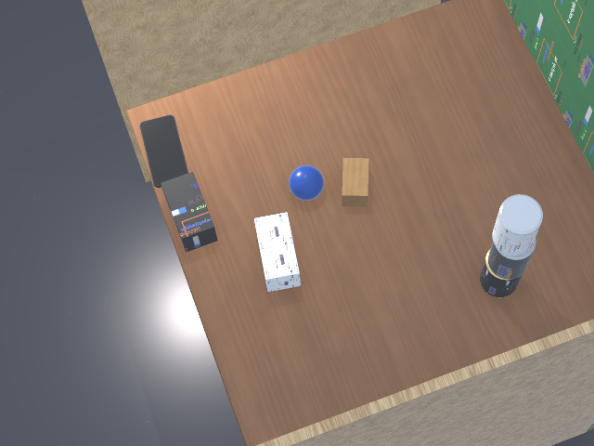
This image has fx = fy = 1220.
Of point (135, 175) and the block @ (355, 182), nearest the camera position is the block @ (355, 182).
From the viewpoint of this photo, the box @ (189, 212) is 2.37 m away.
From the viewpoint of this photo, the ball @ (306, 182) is 2.40 m away.
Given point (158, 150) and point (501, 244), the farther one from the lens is point (158, 150).
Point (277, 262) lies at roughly 2.33 m from the camera.
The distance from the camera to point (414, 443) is 2.43 m.
